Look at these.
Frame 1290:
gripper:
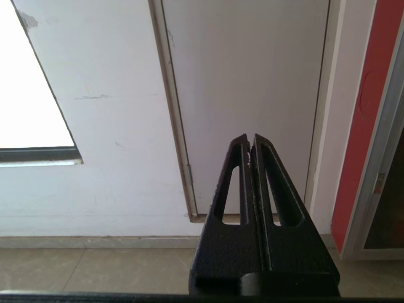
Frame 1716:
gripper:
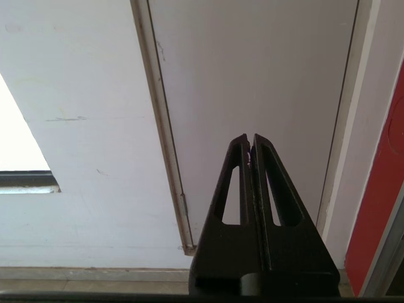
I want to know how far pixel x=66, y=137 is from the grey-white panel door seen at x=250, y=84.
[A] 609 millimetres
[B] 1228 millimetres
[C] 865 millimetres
[A]
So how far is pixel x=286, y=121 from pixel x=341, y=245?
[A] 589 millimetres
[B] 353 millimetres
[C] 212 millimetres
[A]
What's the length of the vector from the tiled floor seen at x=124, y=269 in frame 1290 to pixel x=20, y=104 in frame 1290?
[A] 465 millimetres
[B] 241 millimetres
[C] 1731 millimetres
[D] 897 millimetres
[D]
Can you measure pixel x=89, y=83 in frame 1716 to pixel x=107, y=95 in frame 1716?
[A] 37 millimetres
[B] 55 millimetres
[B]
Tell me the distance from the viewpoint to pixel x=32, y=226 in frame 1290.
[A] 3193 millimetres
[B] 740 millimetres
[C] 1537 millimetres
[C]
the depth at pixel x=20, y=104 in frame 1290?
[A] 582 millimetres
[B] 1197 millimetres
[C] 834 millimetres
[B]
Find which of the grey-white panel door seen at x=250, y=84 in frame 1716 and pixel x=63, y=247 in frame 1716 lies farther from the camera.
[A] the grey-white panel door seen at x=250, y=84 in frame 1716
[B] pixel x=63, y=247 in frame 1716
[B]
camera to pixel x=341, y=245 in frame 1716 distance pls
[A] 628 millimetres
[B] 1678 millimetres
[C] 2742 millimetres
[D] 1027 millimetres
[D]
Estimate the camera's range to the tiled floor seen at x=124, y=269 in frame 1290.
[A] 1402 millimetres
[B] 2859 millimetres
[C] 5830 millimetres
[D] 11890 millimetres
[A]
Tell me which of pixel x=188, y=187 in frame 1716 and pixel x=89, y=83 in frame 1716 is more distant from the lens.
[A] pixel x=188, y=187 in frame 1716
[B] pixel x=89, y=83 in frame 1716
[A]
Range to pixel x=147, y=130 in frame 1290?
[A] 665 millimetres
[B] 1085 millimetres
[B]
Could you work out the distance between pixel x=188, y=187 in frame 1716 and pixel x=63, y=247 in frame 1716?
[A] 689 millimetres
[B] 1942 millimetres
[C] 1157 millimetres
[A]
